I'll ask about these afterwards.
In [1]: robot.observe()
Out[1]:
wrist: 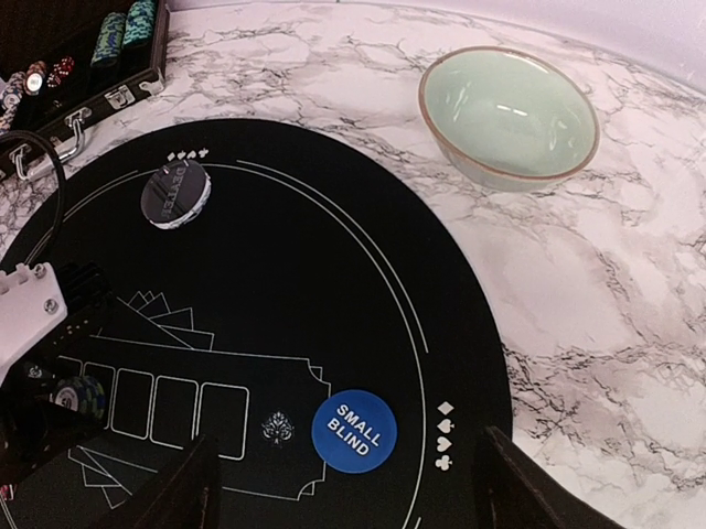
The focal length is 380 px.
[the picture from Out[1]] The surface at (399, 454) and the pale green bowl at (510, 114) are 23.6 cm apart.
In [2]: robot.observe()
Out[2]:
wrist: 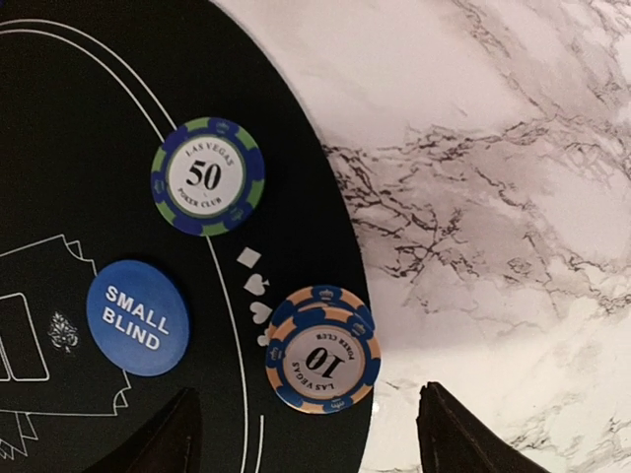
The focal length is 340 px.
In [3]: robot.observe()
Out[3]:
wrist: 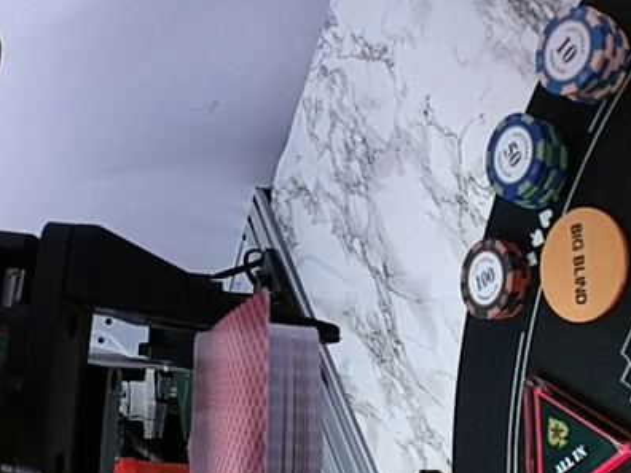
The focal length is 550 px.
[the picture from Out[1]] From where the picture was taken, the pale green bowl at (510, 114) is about 24.1 cm away.
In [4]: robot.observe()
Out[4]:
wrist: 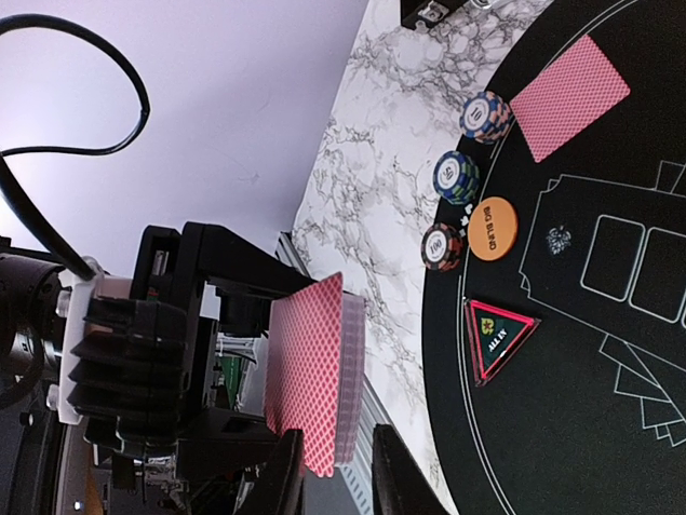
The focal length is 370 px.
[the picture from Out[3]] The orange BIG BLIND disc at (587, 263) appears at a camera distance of 21.4 cm.
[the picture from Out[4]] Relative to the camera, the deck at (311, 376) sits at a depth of 12.7 cm.
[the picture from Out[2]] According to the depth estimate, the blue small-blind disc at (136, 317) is 12.2 cm from the camera.
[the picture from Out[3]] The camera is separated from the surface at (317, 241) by 50.7 cm.
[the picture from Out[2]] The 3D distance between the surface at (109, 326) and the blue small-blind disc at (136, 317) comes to 1.5 cm.
